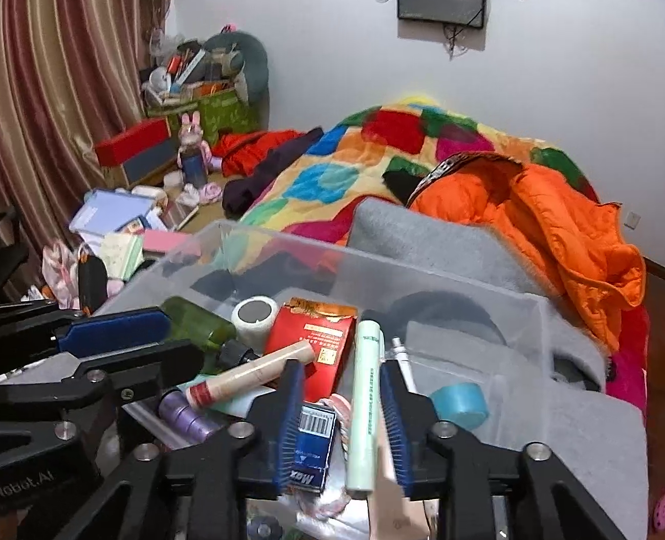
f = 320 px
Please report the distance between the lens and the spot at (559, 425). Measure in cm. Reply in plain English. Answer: Depth: 15.8 cm.
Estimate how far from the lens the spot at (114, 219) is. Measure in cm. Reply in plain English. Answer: Its depth is about 72.4 cm.
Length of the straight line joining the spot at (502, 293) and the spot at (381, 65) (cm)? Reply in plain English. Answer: Best guess: 158.6 cm.
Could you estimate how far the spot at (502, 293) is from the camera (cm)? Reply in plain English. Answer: I'd say 17.4 cm.
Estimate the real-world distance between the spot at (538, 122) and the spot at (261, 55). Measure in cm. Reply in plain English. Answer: Roughly 149.6 cm in a straight line.
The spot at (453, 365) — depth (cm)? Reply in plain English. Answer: Estimated at 21.5 cm.
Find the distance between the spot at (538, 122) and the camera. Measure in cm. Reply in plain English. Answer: It's about 118.0 cm away.
